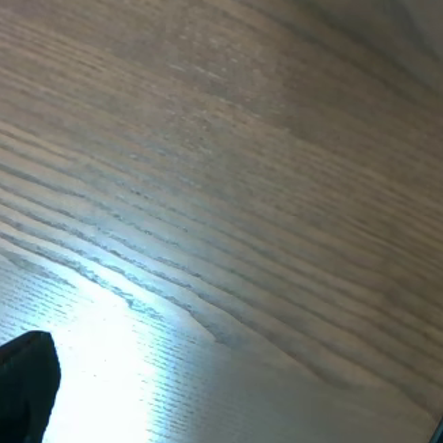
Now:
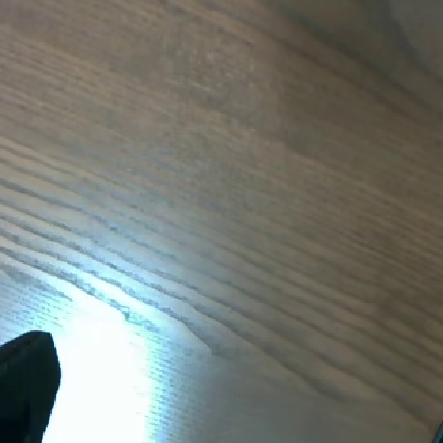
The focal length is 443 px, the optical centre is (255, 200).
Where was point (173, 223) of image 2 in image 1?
[176, 210]
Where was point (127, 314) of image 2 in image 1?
[130, 302]
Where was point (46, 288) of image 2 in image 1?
[49, 275]
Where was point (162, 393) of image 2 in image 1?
[165, 380]
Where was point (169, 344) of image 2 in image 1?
[172, 331]
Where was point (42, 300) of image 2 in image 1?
[45, 288]
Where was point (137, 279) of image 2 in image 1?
[141, 266]
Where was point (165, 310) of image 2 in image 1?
[168, 298]
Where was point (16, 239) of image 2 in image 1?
[19, 226]
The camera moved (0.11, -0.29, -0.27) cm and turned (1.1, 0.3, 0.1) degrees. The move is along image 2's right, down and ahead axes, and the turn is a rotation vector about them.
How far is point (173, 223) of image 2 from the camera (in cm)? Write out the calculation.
Match in image 1: (176, 210)
Lens distortion: small
Without the rotation = (176, 210) rotated by (-1.1, -0.3, -0.1) degrees = (174, 219)
Disparity in y = 219 - 223 = -4 px, too small to triangulate
Estimated depth: about 27.8 cm
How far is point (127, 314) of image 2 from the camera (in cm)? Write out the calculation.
Match in image 1: (130, 302)
Lens distortion: small
Without the rotation = (130, 302) rotated by (-1.1, -0.3, -0.1) degrees = (127, 311)
Disparity in y = 311 - 314 = -3 px, too small to triangulate
Estimated depth: about 28.0 cm
